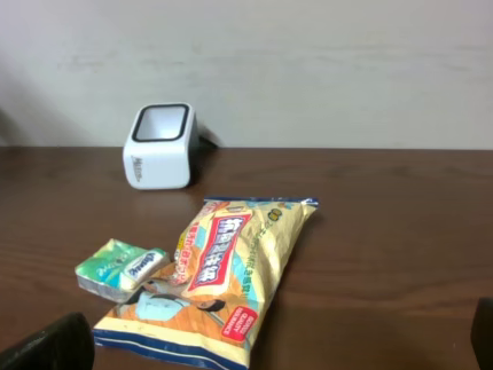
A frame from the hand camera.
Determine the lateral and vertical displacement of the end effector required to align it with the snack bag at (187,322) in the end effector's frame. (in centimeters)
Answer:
left: 6.0 cm, then down: 10.7 cm
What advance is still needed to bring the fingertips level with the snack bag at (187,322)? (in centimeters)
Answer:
approximately 12.5 cm
